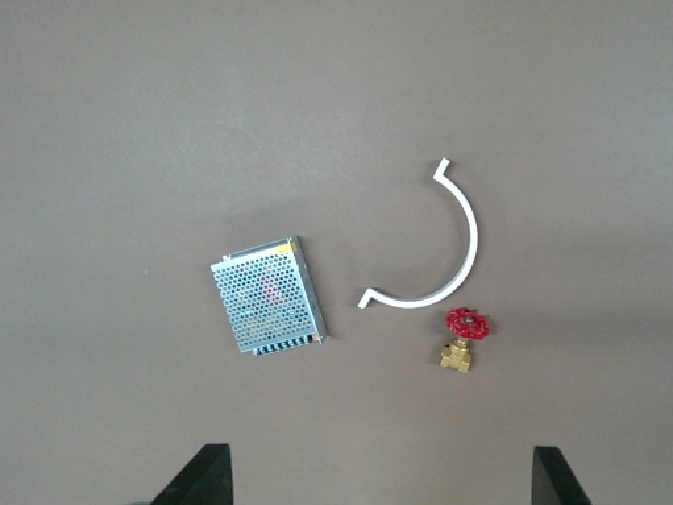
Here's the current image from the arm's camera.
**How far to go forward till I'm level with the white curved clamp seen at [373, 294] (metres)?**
Approximately 0.439 metres.

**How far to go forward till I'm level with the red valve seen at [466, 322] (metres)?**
Approximately 0.428 metres.

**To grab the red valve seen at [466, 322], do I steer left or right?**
From what I can see, right.

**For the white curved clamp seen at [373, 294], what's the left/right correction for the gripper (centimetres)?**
Just about 3.8 centimetres to the left.

